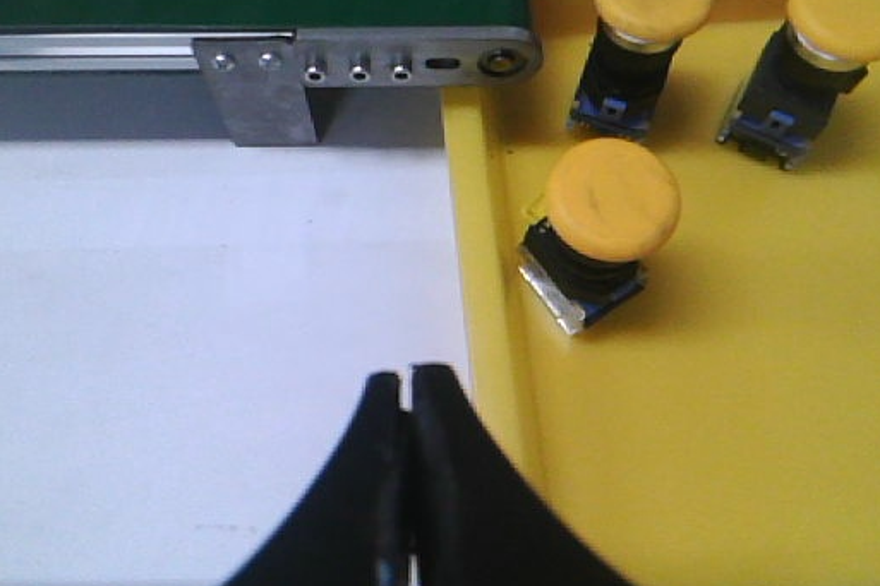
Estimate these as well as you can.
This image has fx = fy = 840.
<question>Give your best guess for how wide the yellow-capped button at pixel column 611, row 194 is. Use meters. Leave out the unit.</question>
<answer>0.037</answer>
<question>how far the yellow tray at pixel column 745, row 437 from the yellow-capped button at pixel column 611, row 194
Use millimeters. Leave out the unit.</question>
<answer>106</answer>
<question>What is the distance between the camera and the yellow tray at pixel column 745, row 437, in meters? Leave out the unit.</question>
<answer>0.282</answer>
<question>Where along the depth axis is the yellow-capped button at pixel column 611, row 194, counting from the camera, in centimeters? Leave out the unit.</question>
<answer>23.9</answer>
